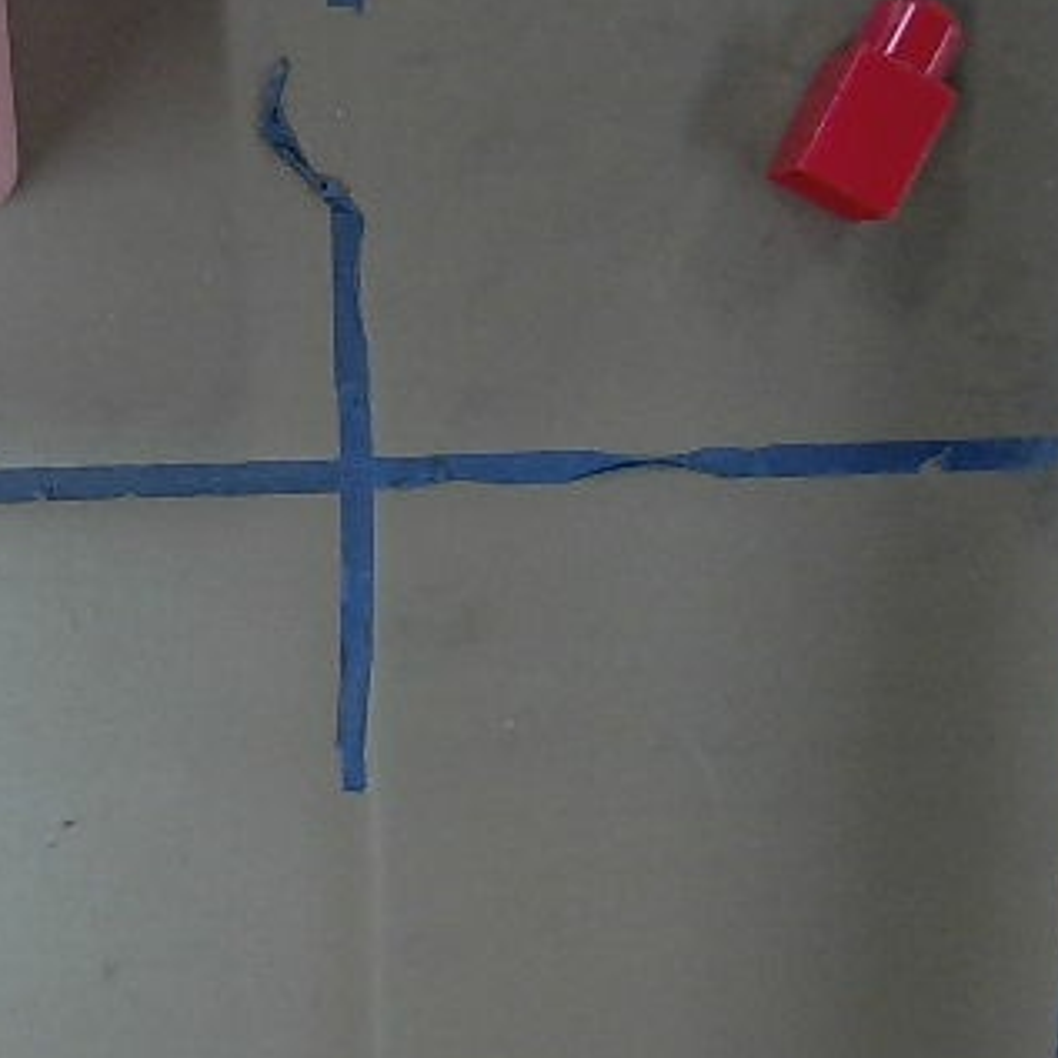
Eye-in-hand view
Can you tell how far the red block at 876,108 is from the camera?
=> ~42.6 centimeters
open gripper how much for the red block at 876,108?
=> ~3.6 centimeters
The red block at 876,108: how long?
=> ~6.1 centimeters
